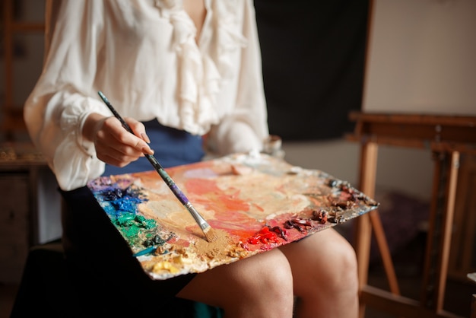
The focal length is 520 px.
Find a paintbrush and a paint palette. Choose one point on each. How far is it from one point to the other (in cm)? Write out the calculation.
Paintbrush: at (169, 180), depth ≈ 78.0 cm
Paint palette: at (227, 206), depth ≈ 84.3 cm
Difference across the image ≈ 9.8 cm
Depth difference = 84.3 - 78.0 = 6.3 cm
Straight-line distance = sqrt(difference across the image^2 + depth difference^2) = sqrt(9.8^2 + 6.3^2) = 11.7 cm
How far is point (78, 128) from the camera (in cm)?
88.0
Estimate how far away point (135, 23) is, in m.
0.942
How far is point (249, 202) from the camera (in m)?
0.862
